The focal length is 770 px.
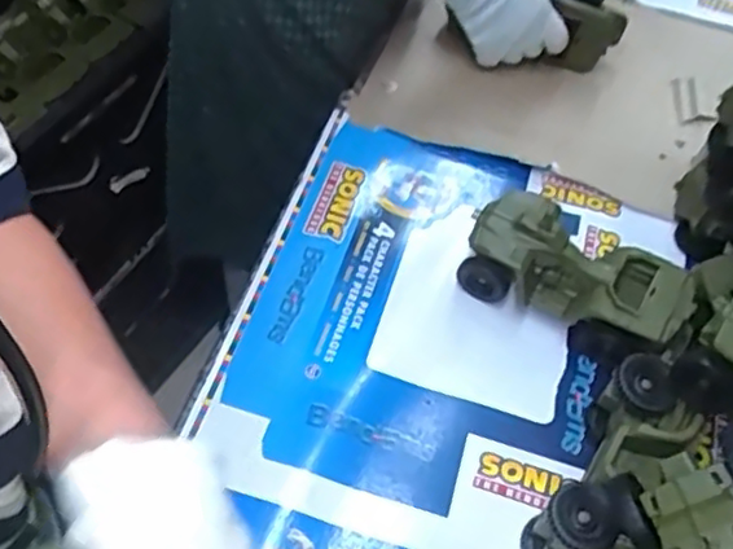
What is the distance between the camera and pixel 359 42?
80.6 centimetres

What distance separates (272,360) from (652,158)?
44.8 cm

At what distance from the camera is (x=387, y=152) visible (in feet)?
2.449

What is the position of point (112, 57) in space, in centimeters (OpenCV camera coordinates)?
(-28.7, -24.5, 86.9)

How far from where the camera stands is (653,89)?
2.715 feet

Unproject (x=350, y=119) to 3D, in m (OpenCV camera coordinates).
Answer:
(-0.016, -0.153, 0.760)

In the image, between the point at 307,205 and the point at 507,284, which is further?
the point at 307,205

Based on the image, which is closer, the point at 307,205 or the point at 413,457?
the point at 413,457

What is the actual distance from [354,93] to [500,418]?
1.197ft

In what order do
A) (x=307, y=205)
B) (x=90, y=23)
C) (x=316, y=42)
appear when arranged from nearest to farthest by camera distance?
1. (x=307, y=205)
2. (x=316, y=42)
3. (x=90, y=23)

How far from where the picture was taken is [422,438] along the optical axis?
583 mm

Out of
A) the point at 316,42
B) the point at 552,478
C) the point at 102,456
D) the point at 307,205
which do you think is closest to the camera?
the point at 102,456

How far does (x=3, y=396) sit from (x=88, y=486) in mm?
45

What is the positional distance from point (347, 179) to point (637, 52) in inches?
14.64

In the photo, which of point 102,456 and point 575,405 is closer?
point 102,456

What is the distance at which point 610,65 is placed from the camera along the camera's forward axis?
84.0 cm

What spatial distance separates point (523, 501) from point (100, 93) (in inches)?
24.14

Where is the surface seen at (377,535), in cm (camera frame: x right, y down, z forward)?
(0.8, 18.2, 53.7)

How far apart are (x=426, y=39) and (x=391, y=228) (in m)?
0.270

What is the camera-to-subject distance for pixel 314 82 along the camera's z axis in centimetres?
83.0

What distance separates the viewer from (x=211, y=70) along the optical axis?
84.8 centimetres

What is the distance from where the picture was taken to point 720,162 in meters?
0.651

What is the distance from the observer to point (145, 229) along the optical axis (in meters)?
0.985
